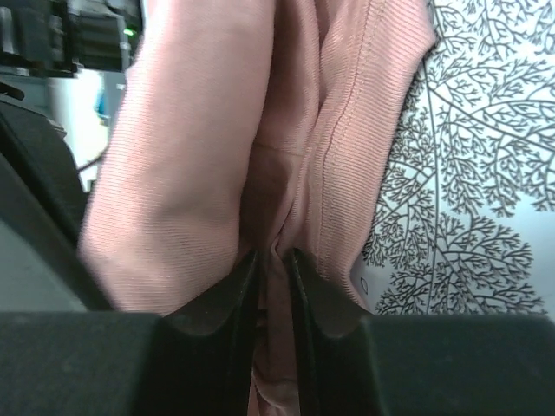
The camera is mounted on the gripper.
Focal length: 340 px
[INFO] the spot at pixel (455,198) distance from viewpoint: 87mm
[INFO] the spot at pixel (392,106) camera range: 97mm
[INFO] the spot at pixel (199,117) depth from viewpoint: 83mm
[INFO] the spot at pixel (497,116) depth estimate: 77mm
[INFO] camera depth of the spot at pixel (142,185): 79mm
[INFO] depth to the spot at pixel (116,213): 79mm
